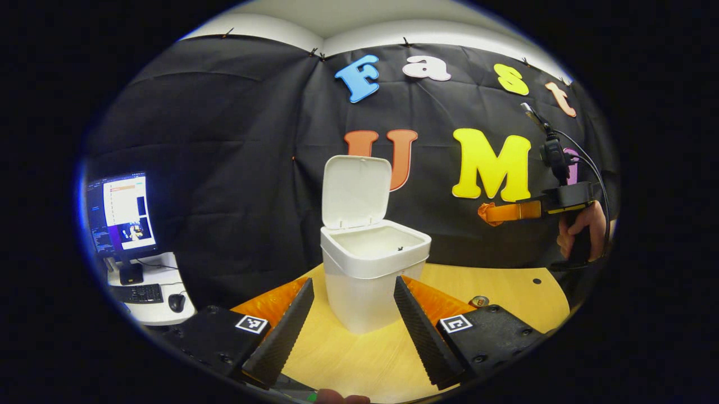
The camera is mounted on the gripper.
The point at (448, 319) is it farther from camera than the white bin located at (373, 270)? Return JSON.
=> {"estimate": false}
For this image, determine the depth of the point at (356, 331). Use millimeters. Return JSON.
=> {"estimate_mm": 337}
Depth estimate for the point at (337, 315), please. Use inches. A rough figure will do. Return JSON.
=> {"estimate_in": 16}
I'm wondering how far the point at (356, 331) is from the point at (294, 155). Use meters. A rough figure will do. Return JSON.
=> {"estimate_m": 0.87}
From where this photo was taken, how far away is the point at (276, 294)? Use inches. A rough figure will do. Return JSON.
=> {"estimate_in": 4}
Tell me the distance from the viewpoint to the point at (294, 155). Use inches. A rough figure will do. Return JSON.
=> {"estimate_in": 33}
